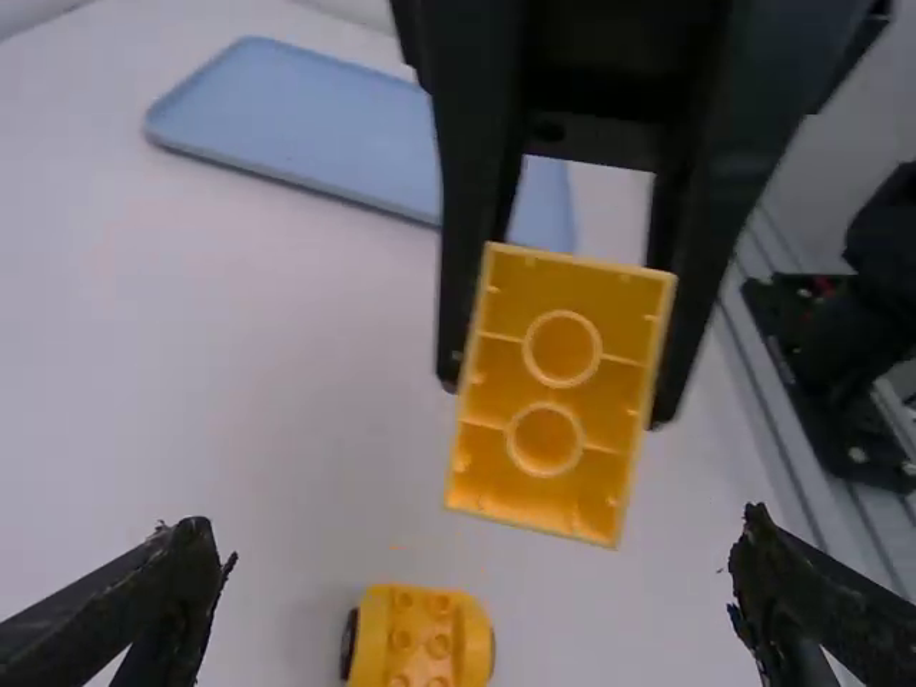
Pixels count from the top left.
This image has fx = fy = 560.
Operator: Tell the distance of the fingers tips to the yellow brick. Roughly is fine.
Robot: Approximately 3 centimeters
